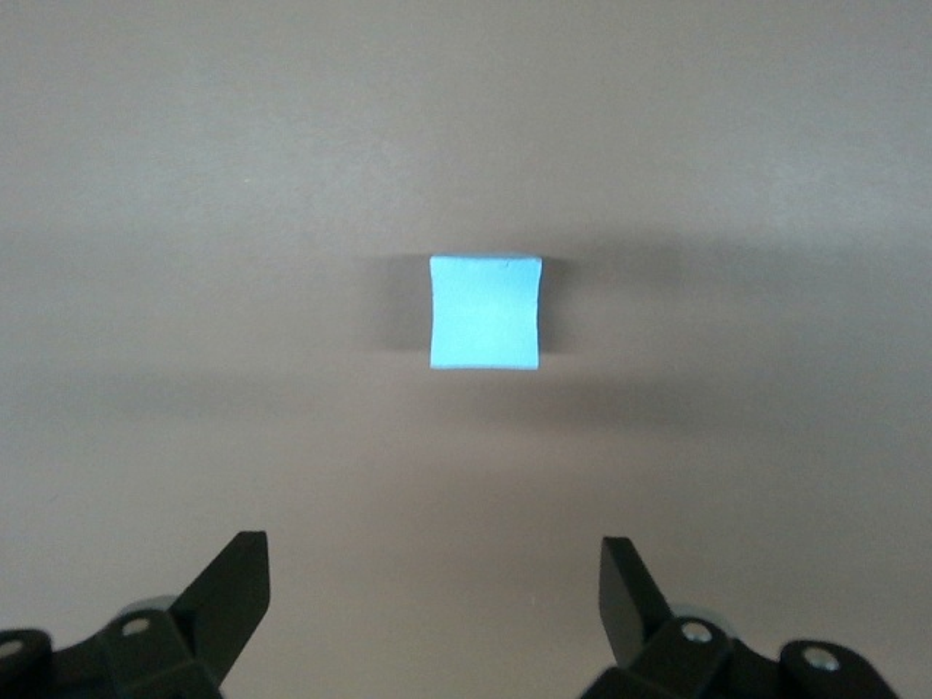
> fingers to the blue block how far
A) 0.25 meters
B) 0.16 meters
B
